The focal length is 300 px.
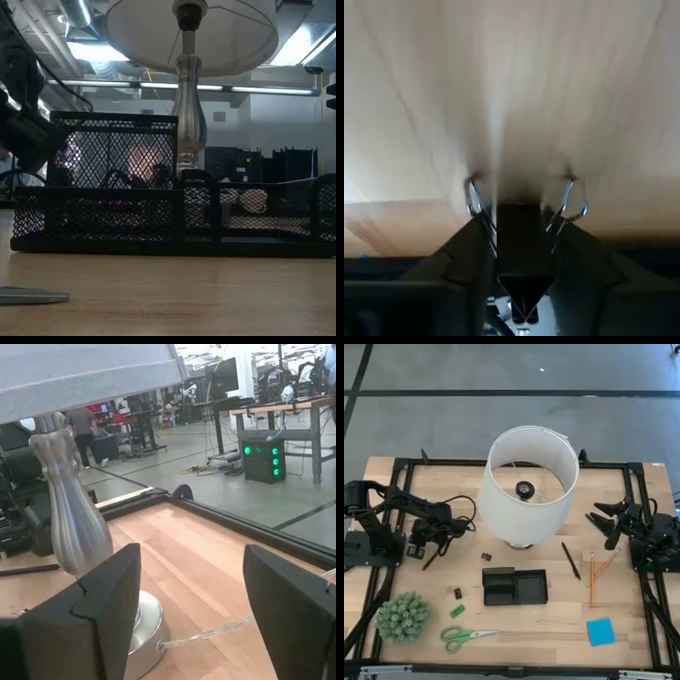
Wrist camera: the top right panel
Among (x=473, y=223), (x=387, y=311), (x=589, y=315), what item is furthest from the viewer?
(x=473, y=223)

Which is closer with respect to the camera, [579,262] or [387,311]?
[387,311]

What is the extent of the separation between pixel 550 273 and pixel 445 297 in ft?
0.173

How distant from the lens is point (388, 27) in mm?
49

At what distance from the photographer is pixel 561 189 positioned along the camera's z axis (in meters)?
0.095

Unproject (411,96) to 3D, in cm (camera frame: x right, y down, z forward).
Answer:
(-2.1, -1.5, 6.2)

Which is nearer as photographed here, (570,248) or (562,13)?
(562,13)

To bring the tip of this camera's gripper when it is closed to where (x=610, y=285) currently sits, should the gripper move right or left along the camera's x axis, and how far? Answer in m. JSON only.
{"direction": "right", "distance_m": 0.017}

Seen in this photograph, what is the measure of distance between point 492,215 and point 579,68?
6.1 cm

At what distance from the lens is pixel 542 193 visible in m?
0.098

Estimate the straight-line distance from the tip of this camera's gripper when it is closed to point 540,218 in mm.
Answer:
13

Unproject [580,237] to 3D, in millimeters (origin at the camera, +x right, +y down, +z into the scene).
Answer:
(18, 18, 81)

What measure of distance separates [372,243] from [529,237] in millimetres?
78

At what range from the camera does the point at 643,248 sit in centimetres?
13.4

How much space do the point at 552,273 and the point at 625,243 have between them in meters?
0.060

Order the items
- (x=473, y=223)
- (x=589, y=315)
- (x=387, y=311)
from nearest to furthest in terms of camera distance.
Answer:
(x=387, y=311) < (x=589, y=315) < (x=473, y=223)

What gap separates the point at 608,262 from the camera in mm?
68

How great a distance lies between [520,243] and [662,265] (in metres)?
0.076

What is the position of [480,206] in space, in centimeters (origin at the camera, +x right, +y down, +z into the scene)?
(-1.1, 1.3, 10.1)

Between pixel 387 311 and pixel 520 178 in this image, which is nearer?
pixel 387 311

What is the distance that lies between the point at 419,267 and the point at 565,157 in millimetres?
45

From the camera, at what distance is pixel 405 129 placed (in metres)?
0.070

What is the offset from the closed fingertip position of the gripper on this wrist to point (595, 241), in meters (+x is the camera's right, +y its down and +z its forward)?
(0.019, -0.001, -0.031)

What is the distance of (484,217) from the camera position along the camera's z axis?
0.094 meters

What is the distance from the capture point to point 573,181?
0.091m

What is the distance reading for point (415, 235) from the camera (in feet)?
0.402
